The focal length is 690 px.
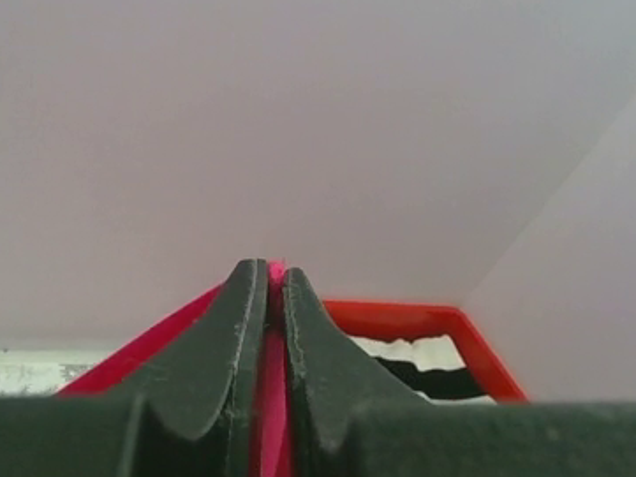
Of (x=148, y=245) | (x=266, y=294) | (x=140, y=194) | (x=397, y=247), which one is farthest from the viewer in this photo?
(x=397, y=247)

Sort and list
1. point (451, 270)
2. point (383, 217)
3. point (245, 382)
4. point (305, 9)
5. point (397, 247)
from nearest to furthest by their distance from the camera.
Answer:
point (245, 382), point (305, 9), point (383, 217), point (397, 247), point (451, 270)

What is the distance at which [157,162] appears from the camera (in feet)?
2.285

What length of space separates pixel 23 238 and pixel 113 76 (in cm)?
20.1

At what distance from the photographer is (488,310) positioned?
1125 mm

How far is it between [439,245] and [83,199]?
1.766 ft

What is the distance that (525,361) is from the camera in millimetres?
1068

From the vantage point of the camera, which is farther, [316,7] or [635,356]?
[635,356]

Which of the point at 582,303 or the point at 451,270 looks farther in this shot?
the point at 451,270

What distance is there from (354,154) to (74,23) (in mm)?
367

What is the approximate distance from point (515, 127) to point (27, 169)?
60.6 centimetres

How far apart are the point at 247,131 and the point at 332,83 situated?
103 millimetres

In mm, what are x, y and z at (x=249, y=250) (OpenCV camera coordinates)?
(-85, 14, 851)

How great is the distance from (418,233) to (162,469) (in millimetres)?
956

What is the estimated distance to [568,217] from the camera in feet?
3.370

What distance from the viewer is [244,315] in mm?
109

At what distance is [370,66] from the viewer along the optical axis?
0.735 metres

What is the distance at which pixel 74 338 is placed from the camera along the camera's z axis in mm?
819

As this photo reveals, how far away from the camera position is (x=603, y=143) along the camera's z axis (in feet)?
3.256

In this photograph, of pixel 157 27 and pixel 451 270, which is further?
pixel 451 270

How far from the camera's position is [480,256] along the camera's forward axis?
1094mm

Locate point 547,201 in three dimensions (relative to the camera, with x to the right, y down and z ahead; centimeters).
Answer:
(34.5, -5.7, 106.2)

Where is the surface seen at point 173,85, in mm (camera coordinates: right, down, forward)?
(-137, -146, 643)
